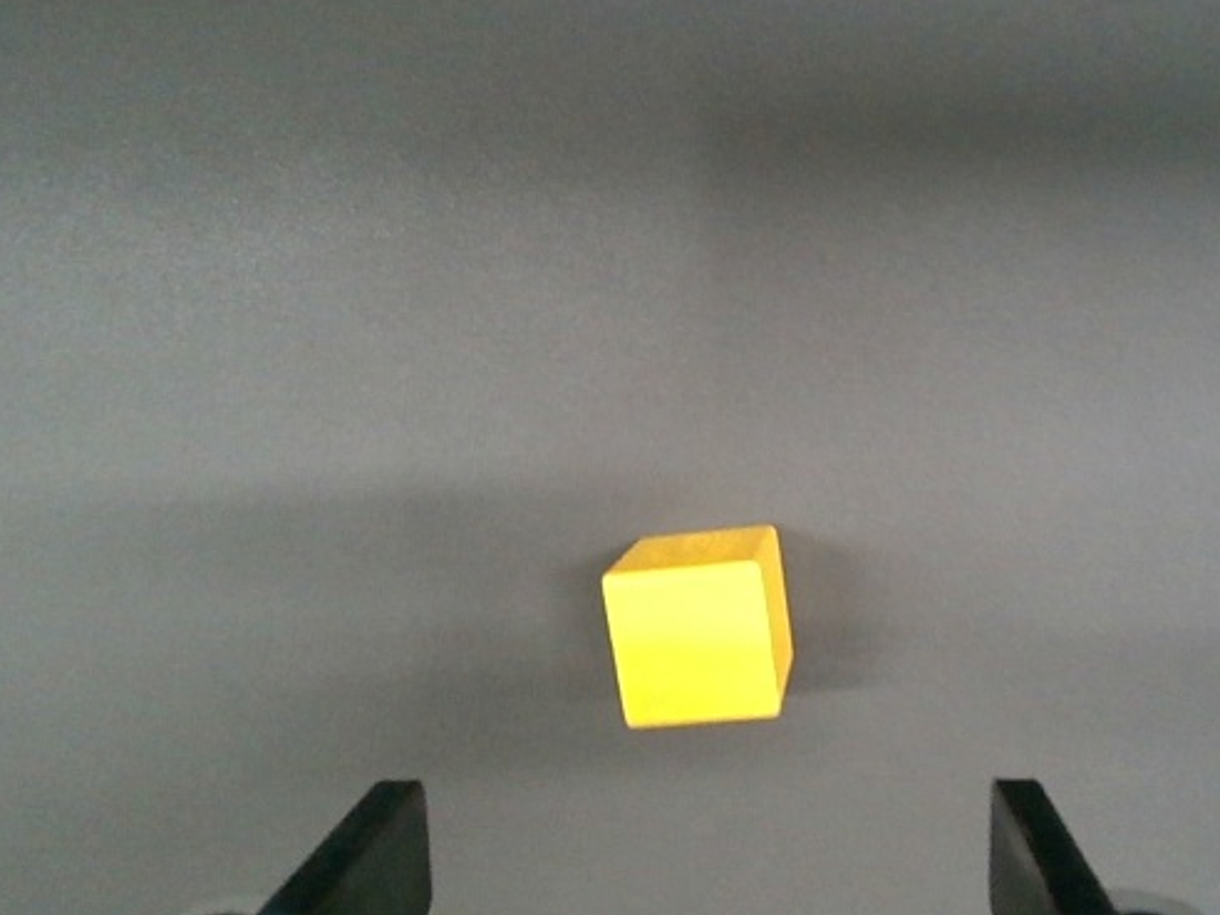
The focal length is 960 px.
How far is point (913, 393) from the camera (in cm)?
32.6
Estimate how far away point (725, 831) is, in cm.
35.1
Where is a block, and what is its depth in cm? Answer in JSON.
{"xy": [693, 628], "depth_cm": 28.7}
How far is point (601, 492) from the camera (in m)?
0.331
